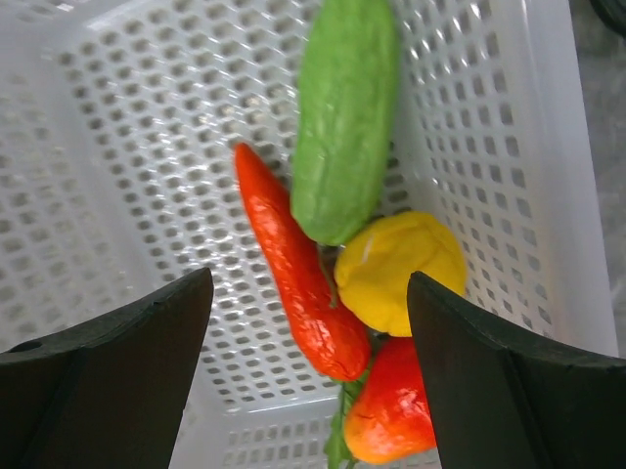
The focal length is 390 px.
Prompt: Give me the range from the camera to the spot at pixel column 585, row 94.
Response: 195 mm.

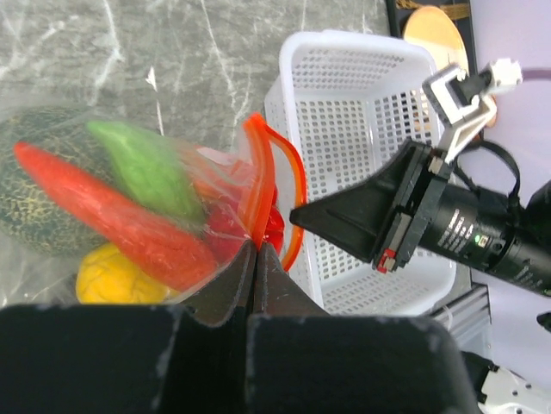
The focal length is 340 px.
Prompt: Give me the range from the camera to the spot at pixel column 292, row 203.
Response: 370 mm.

